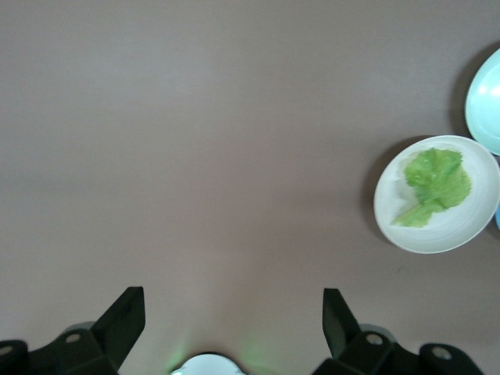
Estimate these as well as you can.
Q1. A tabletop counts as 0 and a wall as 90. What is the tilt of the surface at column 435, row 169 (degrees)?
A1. around 9°

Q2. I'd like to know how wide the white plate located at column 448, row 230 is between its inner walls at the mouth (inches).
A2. around 8.2 inches

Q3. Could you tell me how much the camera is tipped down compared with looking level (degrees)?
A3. around 75°

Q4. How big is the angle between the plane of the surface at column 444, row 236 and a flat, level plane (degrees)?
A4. around 18°

